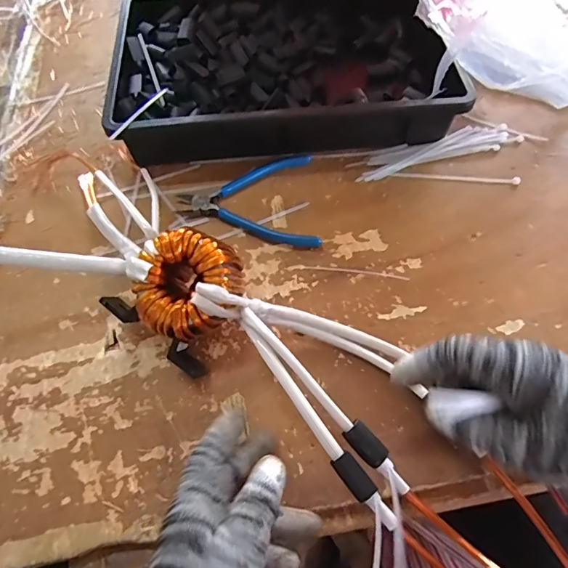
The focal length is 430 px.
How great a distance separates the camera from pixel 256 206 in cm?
43.9

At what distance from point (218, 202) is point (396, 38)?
338 millimetres

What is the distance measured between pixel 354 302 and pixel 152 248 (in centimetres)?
17.8

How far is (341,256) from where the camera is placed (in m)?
0.410

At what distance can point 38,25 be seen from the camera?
0.605 m

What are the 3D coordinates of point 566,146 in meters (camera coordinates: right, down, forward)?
(0.315, -0.154, 0.481)

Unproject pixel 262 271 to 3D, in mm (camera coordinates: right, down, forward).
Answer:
(-20, -12, 403)

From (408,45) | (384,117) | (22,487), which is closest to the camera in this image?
(22,487)

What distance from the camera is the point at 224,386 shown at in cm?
34.9

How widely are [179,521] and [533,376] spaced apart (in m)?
0.199

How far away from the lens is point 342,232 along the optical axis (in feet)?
1.393

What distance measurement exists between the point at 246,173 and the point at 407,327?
0.769 feet

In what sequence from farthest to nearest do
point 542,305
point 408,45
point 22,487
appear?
point 408,45 > point 542,305 > point 22,487

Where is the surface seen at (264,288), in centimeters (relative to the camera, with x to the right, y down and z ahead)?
(-1.8, 0.4, 39.4)

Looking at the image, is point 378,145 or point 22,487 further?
point 378,145

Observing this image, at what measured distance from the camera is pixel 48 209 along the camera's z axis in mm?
443

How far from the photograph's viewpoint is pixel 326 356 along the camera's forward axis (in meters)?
0.359

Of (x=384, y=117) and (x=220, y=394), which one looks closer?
(x=220, y=394)

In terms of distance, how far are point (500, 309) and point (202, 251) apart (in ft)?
0.864

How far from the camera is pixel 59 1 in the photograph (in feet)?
2.082

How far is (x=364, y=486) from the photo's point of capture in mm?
286

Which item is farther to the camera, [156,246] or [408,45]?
[408,45]

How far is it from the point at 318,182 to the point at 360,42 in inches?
9.21
